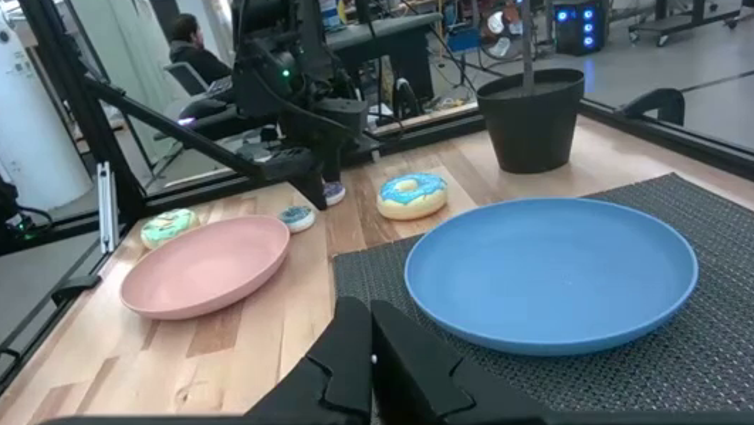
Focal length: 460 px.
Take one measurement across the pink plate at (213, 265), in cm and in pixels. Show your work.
Real size ≈ 18.4 cm
Edge pixels: (122, 300), (289, 239)
Size in the image = √((289 − 122)² + (300 − 239)²) = 178 px
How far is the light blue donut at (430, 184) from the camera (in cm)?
54.2
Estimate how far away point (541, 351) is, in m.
0.277
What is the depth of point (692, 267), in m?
0.294
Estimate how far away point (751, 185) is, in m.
0.413
